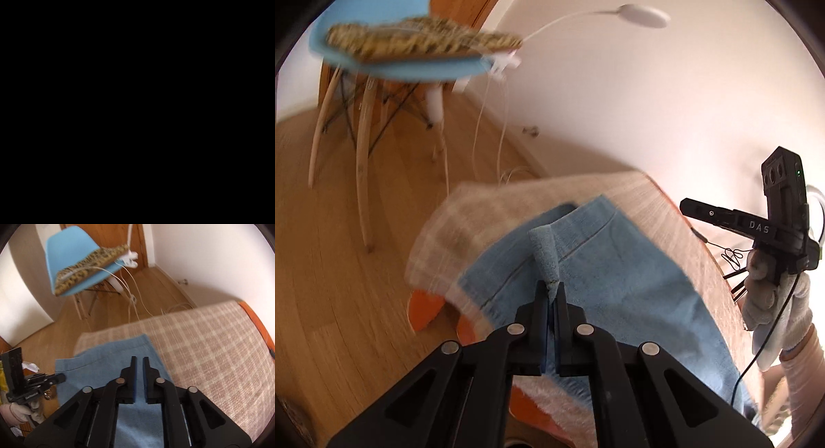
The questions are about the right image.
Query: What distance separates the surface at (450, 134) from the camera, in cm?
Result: Its depth is about 74.4 cm.
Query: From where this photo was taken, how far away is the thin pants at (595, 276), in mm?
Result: 152 mm.
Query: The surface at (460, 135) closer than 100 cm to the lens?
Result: Yes
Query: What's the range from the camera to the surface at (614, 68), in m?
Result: 0.540 m.
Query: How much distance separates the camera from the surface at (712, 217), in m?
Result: It's 0.183 m away.
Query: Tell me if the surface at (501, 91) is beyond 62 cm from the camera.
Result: Yes
